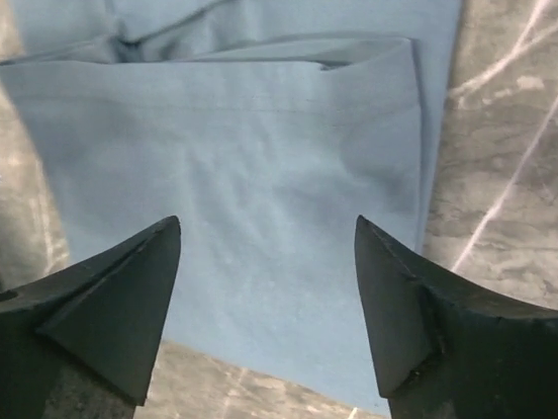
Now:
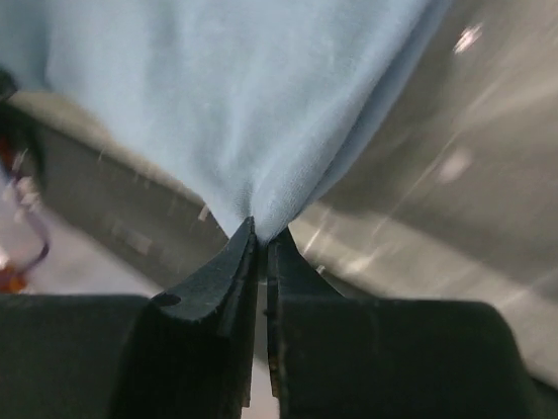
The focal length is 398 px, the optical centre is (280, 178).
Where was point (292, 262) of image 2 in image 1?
on the gripper
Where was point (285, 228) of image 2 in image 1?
on the gripper
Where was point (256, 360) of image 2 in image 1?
on the gripper
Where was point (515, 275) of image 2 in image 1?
out of view
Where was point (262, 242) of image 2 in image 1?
on the gripper
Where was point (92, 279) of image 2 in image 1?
out of view
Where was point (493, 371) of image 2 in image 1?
on the gripper
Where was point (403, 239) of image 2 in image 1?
out of view
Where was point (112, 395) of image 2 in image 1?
on the gripper
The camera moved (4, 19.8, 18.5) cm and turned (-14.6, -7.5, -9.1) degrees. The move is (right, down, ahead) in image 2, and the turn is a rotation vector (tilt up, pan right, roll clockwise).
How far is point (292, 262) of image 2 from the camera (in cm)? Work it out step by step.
Same point in image 1: it moves with the camera, so can't triangulate
Depth by eye ≈ 9.8 cm
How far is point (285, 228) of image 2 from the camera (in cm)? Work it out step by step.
Same point in image 1: it moves with the camera, so can't triangulate
Depth by eye ≈ 13.2 cm
